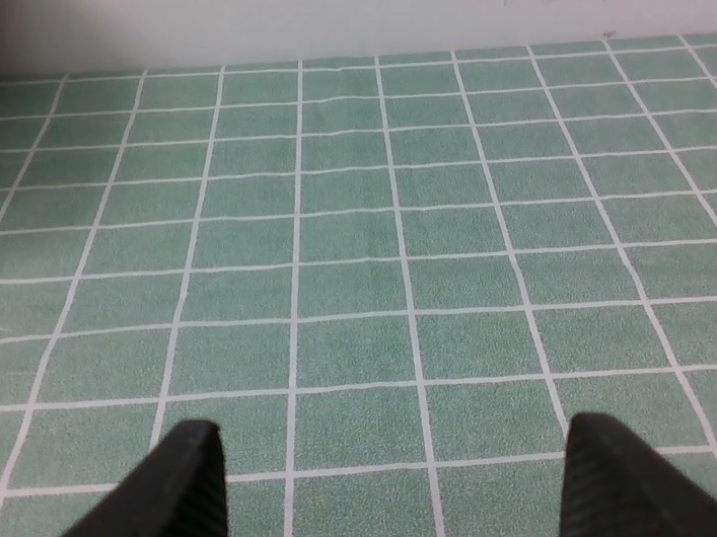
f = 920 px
Q1. how far is it the spot at (267, 442) to the spot at (546, 323)
Report lengths in millimetres. Number only.
A1. 120

Q2. So how far is the spot at (84, 63) from the spot at (335, 253)? Report lengths in millimetres. Number only.
A2. 258

Q3. How far does the camera sit from the spot at (84, 63)? Report lengths in millimetres. Number only.
A3. 571

Q4. Give me the depth of the spot at (523, 326). Report lengths in millimetres. Number only.
A4. 363

Q5. Does the spot at (528, 267) lie beyond 600 millimeters of the camera? Return a boolean.
A5. false

